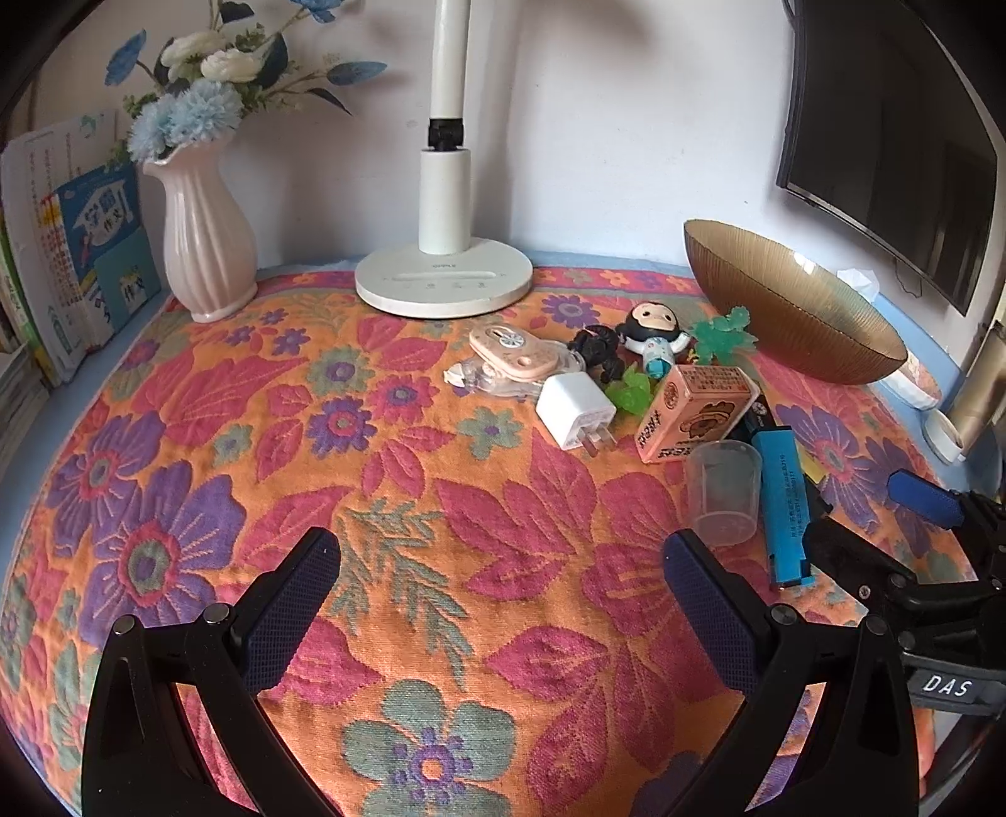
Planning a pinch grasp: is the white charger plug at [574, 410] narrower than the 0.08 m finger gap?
Yes.
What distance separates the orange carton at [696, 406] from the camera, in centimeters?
15.2 cm.
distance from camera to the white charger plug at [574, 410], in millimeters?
178 mm.
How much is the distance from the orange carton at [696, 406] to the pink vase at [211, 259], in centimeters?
36.2 cm.
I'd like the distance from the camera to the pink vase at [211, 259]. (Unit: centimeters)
23.8 cm.
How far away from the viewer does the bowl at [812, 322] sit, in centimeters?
19.3 cm.
